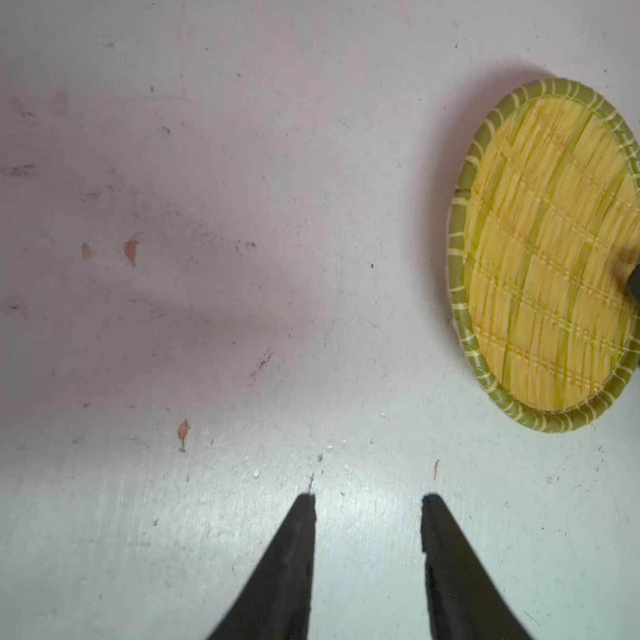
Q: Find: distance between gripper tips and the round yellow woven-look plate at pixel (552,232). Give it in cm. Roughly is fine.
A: Around 18 centimeters
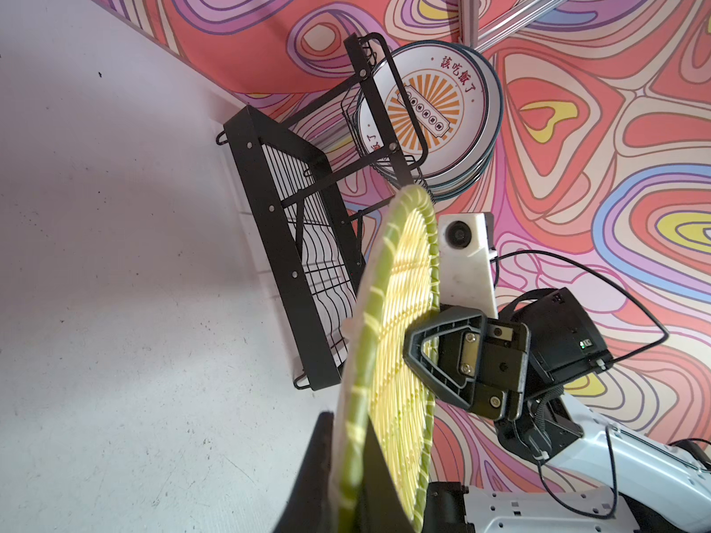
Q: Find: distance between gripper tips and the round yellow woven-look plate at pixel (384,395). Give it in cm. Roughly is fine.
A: Around 5 centimeters
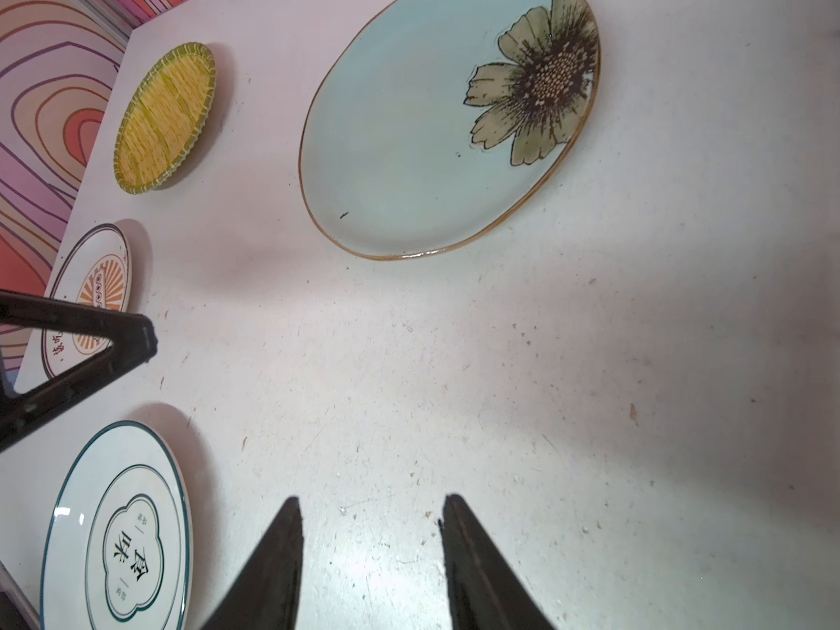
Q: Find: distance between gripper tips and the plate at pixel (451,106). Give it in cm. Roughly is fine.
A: Around 25 centimeters
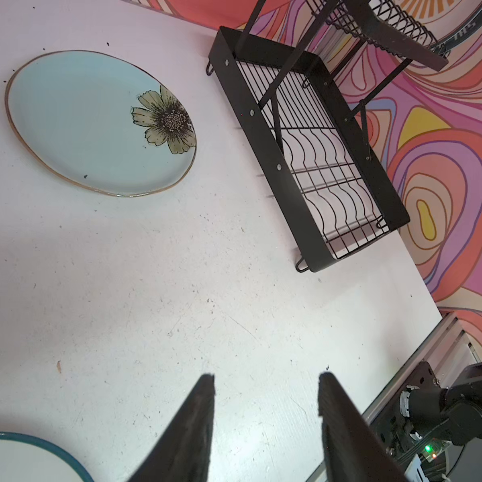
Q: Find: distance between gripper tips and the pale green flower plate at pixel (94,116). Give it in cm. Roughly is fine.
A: Around 38 centimeters
